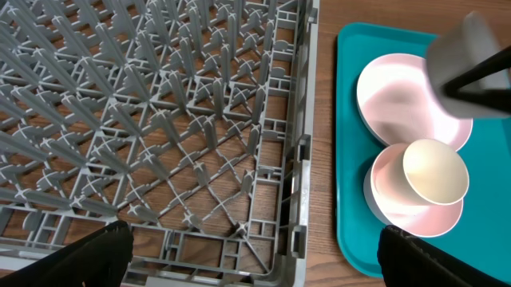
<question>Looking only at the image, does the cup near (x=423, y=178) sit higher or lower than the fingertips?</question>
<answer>Higher.</answer>
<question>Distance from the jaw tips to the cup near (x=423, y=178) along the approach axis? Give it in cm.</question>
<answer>17.4</answer>
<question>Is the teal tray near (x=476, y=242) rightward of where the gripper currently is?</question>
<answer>Yes.</answer>
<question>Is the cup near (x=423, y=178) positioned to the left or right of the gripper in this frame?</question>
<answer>right</answer>
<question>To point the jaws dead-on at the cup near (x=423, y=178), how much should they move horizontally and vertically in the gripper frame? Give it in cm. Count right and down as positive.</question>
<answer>(18.9, 9.0)</answer>
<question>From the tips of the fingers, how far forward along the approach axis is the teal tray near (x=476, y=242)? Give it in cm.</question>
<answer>18.8</answer>
